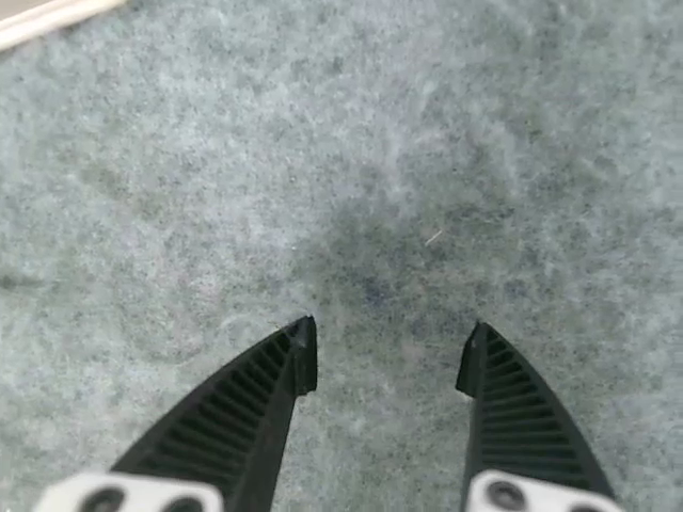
Tell me the distance between the camera and the spot at pixel (657, 404). Around 13.5 centimeters
I'd like the distance from the camera to the spot at pixel (622, 285). Around 13.4 centimeters
The spot at pixel (378, 212) — depth? Around 13.6 centimeters
Depth-wise, the spot at pixel (541, 112) or the spot at pixel (549, 429): which comes first? The spot at pixel (549, 429)
How far away from the viewer does the spot at pixel (69, 86) sit? Around 13.9 centimeters
What depth does the camera see the spot at pixel (602, 347) at? Around 13.5 centimeters
Could you tell me how far apart the spot at pixel (602, 347) and the spot at pixel (657, 404) really are? Around 2.3 centimeters
